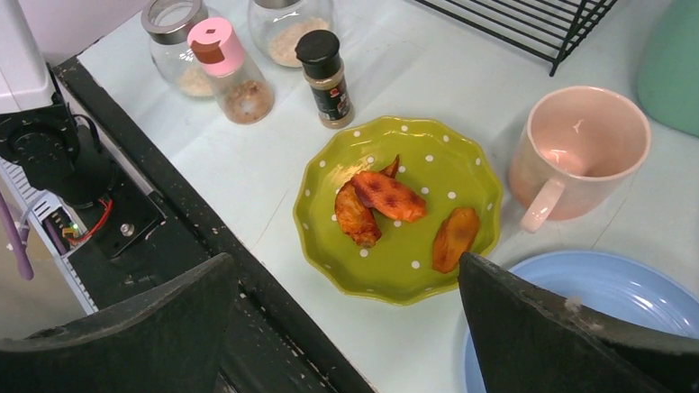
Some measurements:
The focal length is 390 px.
If we cropped this photo down to only its left half, would the part of the blue plate at (619, 286) still be in it?
=> no
Suppose someone pokes the blue plate at (619, 286) so it slides right in the picture; does it go toward the centre or away from the centre of the frame?
=> away from the centre
Which half of the photo would you search to find the pink cap at (213, 41), right or left?
=> left
